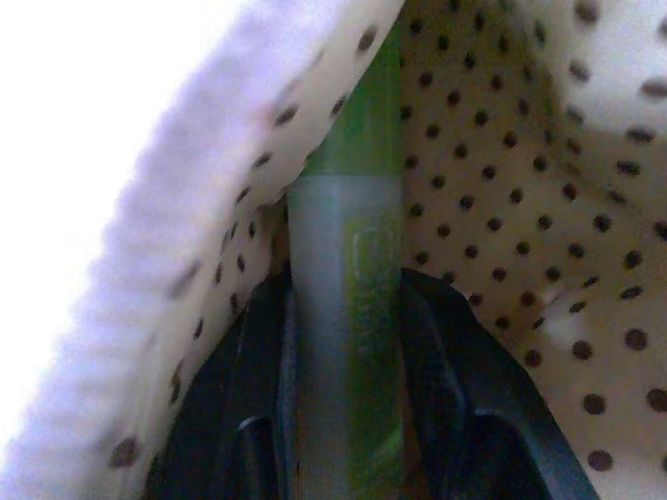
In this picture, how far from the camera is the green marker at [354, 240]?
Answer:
Approximately 8.3 centimeters.
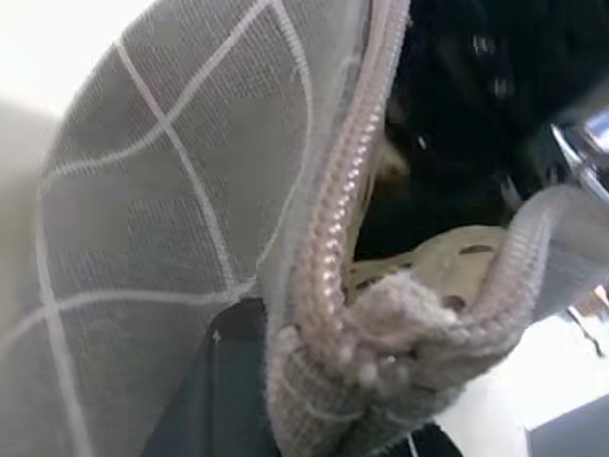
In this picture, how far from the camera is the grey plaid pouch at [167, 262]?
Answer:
Approximately 11.1 centimeters.
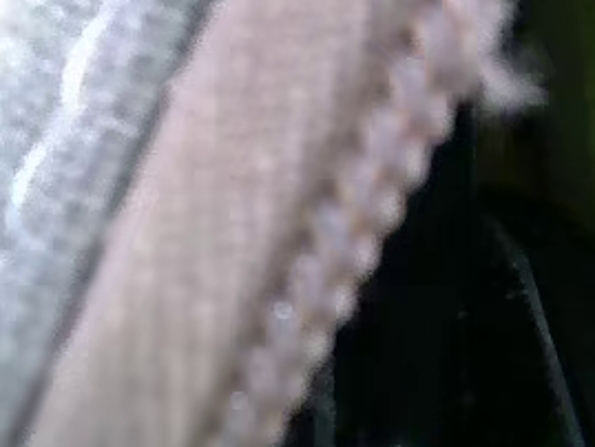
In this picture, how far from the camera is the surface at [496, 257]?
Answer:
Approximately 7.4 centimeters.
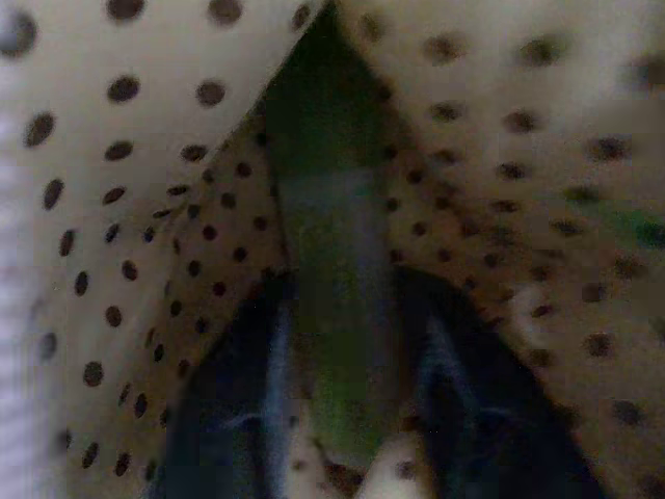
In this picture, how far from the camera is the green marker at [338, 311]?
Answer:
Approximately 8.9 centimeters.
